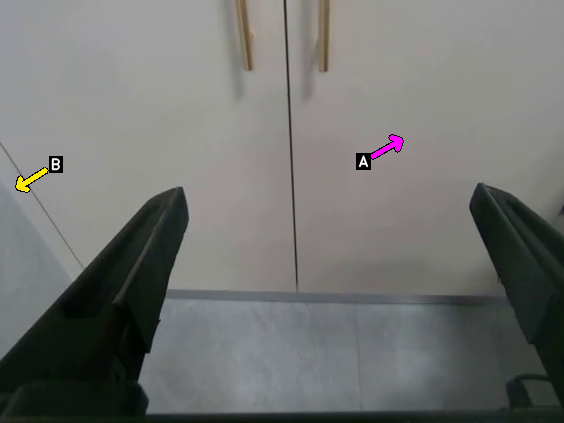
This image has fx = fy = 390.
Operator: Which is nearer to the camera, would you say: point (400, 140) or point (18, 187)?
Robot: point (400, 140)
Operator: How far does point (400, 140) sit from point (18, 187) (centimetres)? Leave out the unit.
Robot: 57.4
